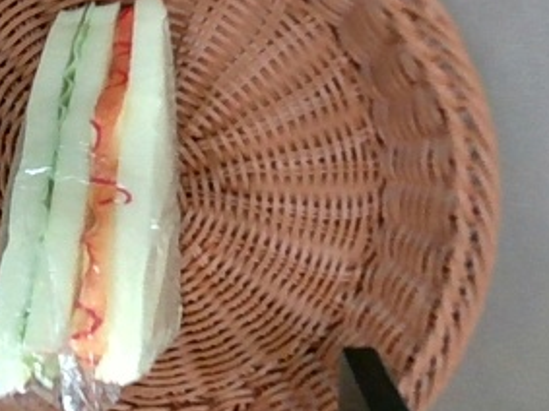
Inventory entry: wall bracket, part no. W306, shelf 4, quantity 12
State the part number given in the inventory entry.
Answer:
The part number is W306.
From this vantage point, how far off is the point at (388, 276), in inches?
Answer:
13 inches
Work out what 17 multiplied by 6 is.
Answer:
17 multiplied by 6 is 102.
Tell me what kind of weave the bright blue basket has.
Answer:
The basket has a wicker-style weave, but it is reddish-brown rather than bright blue.
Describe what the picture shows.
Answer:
A sandwich in clear plastic wrap lies at the left of a round, reddish-brown woven basket on a plain grey surface, with a dark object poking in at the bottom edge.
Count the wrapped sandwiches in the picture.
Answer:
There is one wrapped sandwich.
